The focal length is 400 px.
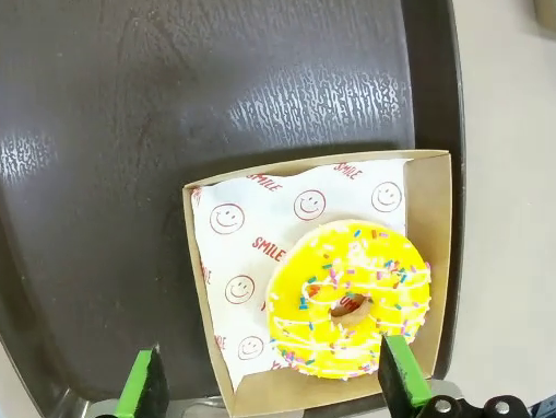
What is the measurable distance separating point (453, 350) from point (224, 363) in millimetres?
174

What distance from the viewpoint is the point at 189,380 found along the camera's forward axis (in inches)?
9.61

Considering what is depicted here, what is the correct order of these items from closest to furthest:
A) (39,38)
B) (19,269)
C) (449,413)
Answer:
(449,413)
(39,38)
(19,269)

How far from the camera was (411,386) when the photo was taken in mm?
103

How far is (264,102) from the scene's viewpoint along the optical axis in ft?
0.66

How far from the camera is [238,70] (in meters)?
0.19

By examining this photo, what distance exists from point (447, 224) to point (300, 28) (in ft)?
0.42

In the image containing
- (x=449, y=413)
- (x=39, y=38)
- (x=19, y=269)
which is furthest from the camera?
(x=19, y=269)

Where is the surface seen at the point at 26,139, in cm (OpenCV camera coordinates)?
(-14.1, -4.1, 18.9)

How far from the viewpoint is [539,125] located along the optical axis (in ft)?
0.73

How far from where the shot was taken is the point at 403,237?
198 millimetres

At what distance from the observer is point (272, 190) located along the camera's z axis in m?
0.19

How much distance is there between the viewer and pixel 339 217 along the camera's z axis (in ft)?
0.69

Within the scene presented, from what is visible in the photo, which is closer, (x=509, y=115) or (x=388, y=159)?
(x=388, y=159)

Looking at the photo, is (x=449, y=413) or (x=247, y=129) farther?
(x=247, y=129)

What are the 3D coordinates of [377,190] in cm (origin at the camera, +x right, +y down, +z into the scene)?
(5.4, -1.0, 20.9)

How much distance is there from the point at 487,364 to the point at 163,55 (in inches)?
12.73

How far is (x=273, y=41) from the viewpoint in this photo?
192mm

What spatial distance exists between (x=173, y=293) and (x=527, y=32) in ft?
0.93

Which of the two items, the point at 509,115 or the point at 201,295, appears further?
the point at 509,115

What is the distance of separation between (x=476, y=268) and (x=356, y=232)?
0.380ft

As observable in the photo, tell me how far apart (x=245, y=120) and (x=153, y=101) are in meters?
0.05

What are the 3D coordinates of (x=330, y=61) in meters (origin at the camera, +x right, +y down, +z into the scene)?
(0.028, -0.078, 0.198)
